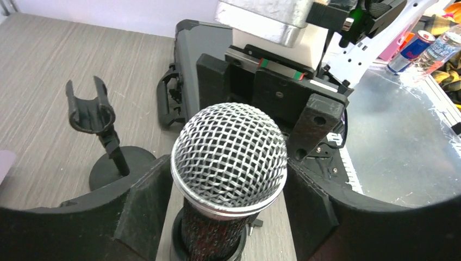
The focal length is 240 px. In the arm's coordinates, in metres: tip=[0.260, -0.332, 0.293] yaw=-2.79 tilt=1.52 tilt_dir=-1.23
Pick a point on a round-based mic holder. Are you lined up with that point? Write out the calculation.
Round-based mic holder: at (92, 113)
Where the gripper would land if it went straight down: (225, 160)
Error right in the picture ~ -0.126 m
Error up in the picture ~ 0.081 m
Picture right, in the arm's axes = (cos(yaw), sin(yaw)) = (cos(-2.79), sin(-2.79)) = (-0.939, -0.344)
Picture up, in the arm's axes = (-sin(yaw), cos(yaw)) = (0.344, -0.939)
Move = error right * picture right + error up * picture up = -0.126 * (-0.939, -0.344) + 0.081 * (0.344, -0.939) = (0.146, -0.033) m
Goal = tip + move = (0.260, -0.332) + (0.146, -0.033) = (0.406, -0.365) m
Distance to move = sqrt(0.146**2 + (-0.033)**2) = 0.150 m
Lined up (within 0.02 m)? 0.150 >= 0.02, so no
